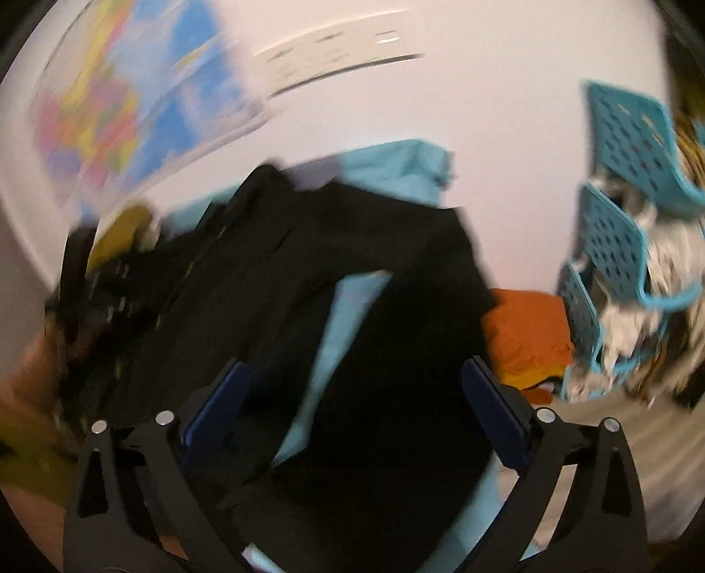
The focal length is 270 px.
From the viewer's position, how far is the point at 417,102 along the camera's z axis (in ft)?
1.173

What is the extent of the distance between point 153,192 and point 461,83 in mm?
670

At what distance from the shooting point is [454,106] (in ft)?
1.157

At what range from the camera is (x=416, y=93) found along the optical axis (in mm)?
348

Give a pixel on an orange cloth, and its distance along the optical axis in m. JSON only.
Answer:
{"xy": [529, 335], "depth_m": 0.542}

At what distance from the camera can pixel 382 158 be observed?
418 millimetres

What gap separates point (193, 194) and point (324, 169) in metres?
0.297

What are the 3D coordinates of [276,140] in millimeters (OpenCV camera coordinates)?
(-133, -250, 418)

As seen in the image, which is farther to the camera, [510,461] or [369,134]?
[369,134]

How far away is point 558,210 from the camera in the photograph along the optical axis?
0.437 metres

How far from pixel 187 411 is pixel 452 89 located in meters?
0.488

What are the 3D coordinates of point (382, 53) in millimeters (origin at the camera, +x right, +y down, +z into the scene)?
(46, -355, 306)

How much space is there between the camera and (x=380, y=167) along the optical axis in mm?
423

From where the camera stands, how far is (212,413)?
0.077m

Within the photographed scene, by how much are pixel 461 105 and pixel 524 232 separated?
0.292 m

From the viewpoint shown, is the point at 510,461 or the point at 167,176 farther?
the point at 167,176

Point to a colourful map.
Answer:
(110, 110)

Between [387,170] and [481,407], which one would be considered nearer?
[481,407]

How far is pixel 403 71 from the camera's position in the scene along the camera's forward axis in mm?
325

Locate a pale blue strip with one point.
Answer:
(335, 335)
